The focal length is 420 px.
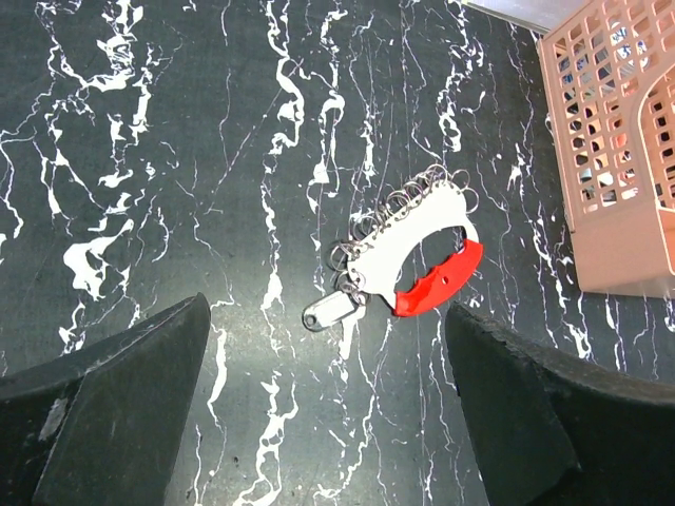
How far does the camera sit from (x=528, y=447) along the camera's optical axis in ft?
0.278

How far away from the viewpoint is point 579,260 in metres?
0.437

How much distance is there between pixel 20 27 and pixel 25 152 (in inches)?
3.77

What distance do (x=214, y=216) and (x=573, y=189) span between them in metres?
0.385

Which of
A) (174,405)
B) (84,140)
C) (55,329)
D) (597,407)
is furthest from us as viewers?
(84,140)

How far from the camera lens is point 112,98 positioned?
0.988 feet

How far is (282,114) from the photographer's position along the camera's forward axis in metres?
0.352

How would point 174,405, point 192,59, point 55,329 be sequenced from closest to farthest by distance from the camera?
point 174,405, point 55,329, point 192,59

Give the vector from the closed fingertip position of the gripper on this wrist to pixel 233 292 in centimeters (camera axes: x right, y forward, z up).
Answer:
(-6.8, 15.0, -0.8)

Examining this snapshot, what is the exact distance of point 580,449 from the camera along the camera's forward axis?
0.221 feet

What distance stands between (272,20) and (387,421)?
14.15 inches

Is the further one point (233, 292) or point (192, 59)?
point (192, 59)

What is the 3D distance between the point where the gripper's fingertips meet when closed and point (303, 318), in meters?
0.167

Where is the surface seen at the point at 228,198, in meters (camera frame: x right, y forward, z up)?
(-0.077, 0.315, 0.044)

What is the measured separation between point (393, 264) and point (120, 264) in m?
0.209

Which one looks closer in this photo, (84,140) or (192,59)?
(84,140)

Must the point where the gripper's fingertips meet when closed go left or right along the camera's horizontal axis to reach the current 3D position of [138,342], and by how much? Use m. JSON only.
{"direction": "left", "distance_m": 0.043}

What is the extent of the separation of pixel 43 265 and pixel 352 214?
226mm

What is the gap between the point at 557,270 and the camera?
42.8 centimetres

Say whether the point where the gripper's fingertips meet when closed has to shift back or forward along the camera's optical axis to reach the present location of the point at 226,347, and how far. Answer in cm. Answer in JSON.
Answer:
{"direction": "forward", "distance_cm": 13.9}

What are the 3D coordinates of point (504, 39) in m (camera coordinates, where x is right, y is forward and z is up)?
(0.211, 0.494, 0.261)

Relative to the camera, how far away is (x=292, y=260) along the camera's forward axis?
1.059ft

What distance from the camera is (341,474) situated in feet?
0.970

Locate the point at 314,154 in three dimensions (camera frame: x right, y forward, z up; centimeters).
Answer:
(-1.3, 35.4, 8.7)

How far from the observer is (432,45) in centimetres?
44.4

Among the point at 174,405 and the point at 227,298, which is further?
the point at 227,298

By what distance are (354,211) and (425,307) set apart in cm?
10.1
